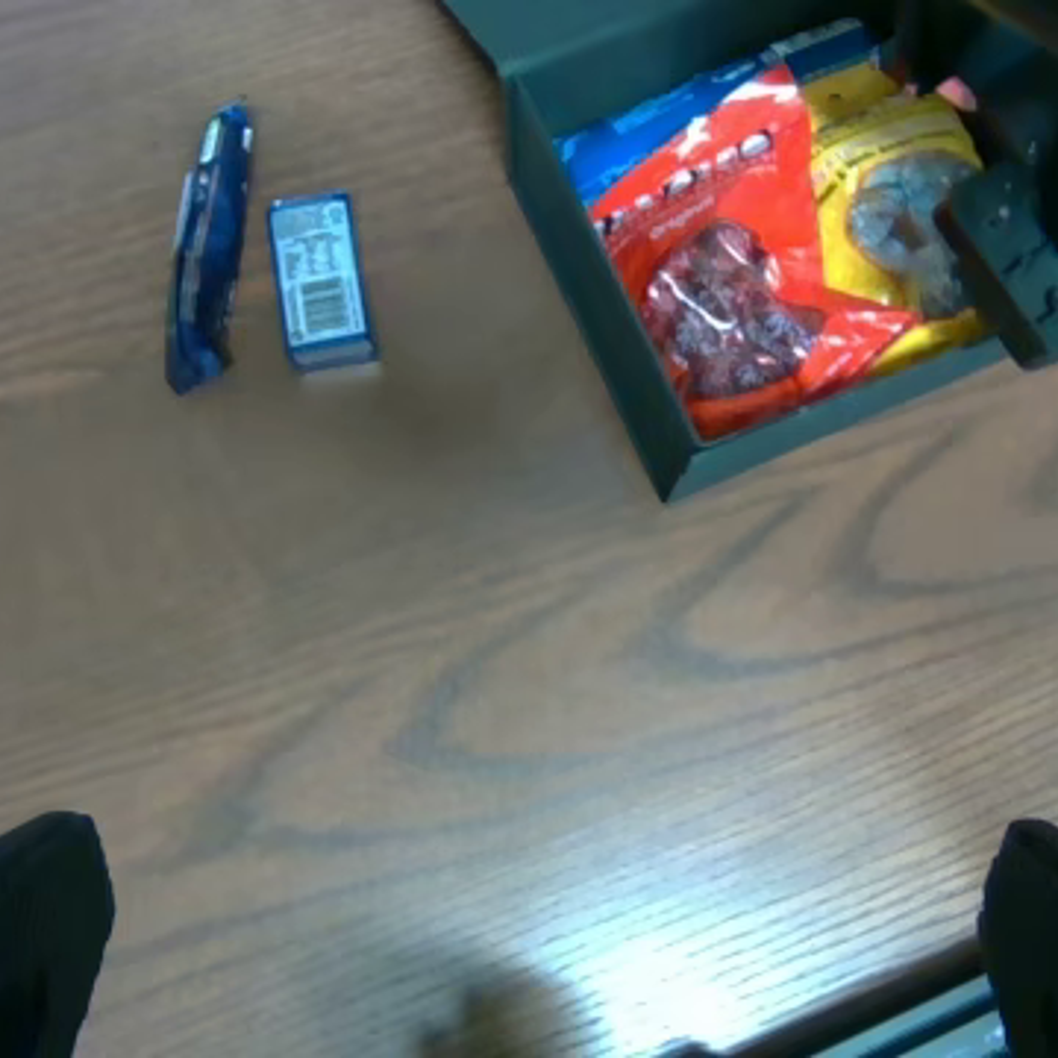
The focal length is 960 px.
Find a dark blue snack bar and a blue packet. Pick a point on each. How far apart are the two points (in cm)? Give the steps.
Dark blue snack bar: pixel (213, 216), depth ≈ 43.9 cm
Blue packet: pixel (618, 142), depth ≈ 43.0 cm
Gap across the image ≈ 18.9 cm
Depth gap = 43.9 - 43.0 = 0.9 cm
Total distance = √(gap across the image² + depth gap²) = √(18.9² + 0.9²) = 18.9 cm
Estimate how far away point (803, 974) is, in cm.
39.4
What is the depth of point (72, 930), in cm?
9.0
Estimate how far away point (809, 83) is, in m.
0.42
